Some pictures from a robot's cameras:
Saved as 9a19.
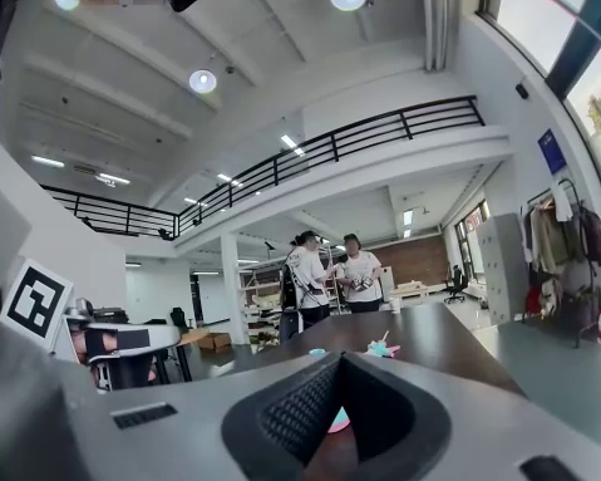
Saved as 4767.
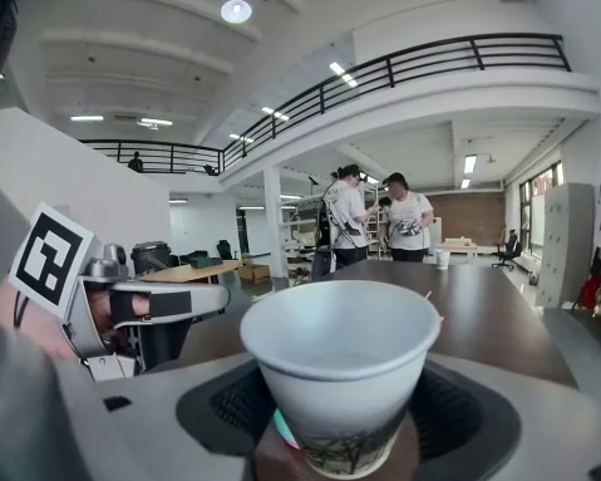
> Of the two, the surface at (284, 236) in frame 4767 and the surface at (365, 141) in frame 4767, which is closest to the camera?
the surface at (365, 141) in frame 4767
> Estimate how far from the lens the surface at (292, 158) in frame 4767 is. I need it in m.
3.51 m
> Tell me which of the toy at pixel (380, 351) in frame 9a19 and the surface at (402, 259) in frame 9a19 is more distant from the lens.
the surface at (402, 259) in frame 9a19
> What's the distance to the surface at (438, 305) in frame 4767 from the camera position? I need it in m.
0.40 m
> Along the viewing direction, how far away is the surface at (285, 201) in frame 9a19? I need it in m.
3.30 m
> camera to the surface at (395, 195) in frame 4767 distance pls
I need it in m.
1.75 m
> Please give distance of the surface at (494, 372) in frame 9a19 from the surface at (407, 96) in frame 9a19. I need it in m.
4.01 m
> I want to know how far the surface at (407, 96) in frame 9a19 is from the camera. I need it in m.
2.61 m
